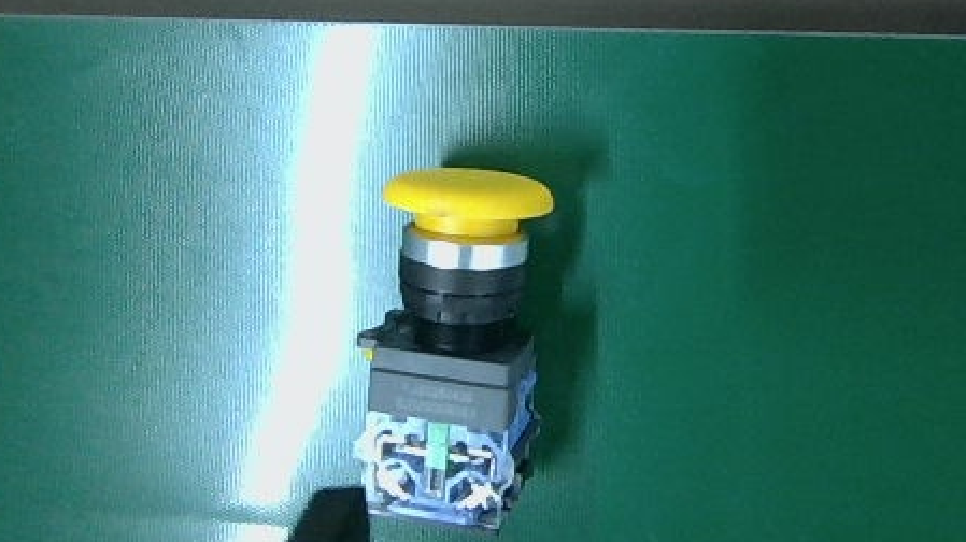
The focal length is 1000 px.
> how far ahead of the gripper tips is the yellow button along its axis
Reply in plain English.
Approx. 0.068 meters.
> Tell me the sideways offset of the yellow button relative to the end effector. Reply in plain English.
Something like 0.044 meters left.
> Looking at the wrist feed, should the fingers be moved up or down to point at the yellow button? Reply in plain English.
Head up to aim at the yellow button.
